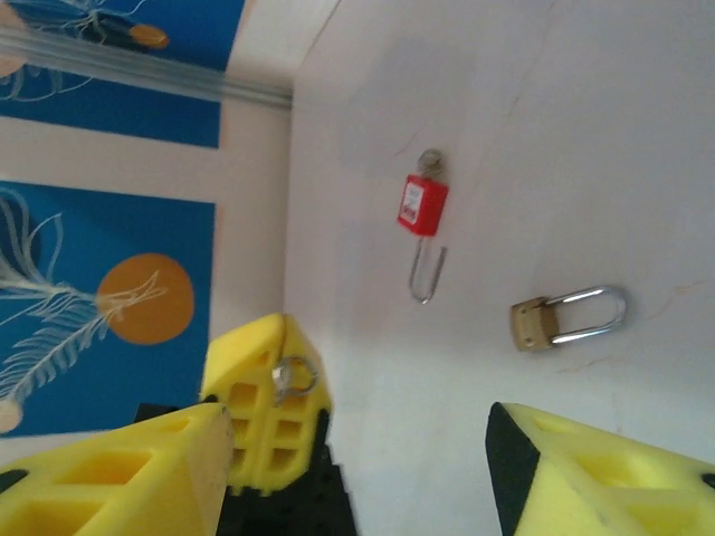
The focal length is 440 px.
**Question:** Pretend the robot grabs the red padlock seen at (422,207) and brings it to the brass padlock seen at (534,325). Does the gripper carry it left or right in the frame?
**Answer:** Right.

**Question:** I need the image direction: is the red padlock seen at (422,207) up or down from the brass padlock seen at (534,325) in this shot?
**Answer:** Up.

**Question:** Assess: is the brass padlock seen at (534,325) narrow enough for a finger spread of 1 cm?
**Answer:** No.

